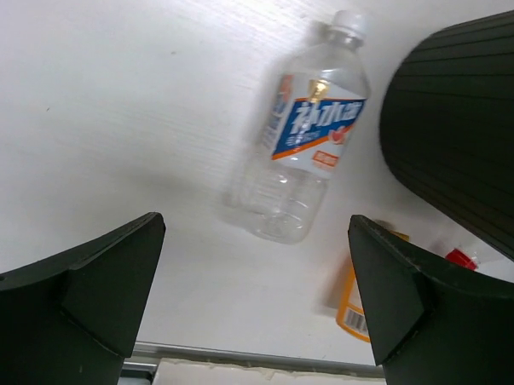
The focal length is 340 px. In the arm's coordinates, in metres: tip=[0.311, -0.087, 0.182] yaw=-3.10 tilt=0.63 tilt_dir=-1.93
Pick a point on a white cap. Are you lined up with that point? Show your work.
White cap: pixel (349, 22)
Going straight down, the gripper lands at: (210, 146)
Offset right in the picture ≈ 0.107 m
Offset up in the picture ≈ 0.102 m
Picture right, in the arm's axes = (cos(yaw), sin(yaw)) = (cos(-3.10), sin(-3.10)) = (-0.999, -0.042)
Picture up, in the arm's axes = (-sin(yaw), cos(yaw)) = (0.042, -0.999)
Move = offset right · picture right + offset up · picture up = 0.107 · (-0.999, -0.042) + 0.102 · (0.042, -0.999) = (-0.103, -0.106) m
Goal = tip + move = (0.311, -0.087) + (-0.103, -0.106) = (0.208, -0.193) m
Length of the move = √((-0.103)² + (-0.106)²) = 0.148 m
Lined up (within 0.02 m)? 0.148 ≥ 0.02, so no
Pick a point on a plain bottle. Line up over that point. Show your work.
Plain bottle: pixel (279, 197)
Going straight down, the gripper lands at: (210, 146)
Offset right in the picture ≈ 0.068 m
Offset up in the picture ≈ -0.056 m
Picture right, in the arm's axes = (cos(yaw), sin(yaw)) = (cos(-3.10), sin(-3.10)) = (-0.999, -0.042)
Picture up, in the arm's axes = (-sin(yaw), cos(yaw)) = (0.042, -0.999)
Move = offset right · picture right + offset up · picture up = 0.068 · (-0.999, -0.042) + (-0.056) · (0.042, -0.999) = (-0.070, 0.053) m
Goal = tip + move = (0.311, -0.087) + (-0.070, 0.053) = (0.241, -0.034) m
Length of the move = √((-0.070)² + 0.053²) = 0.088 m
Lined up to begin with (within 0.02 m)? 0.088 ≥ 0.02, so no
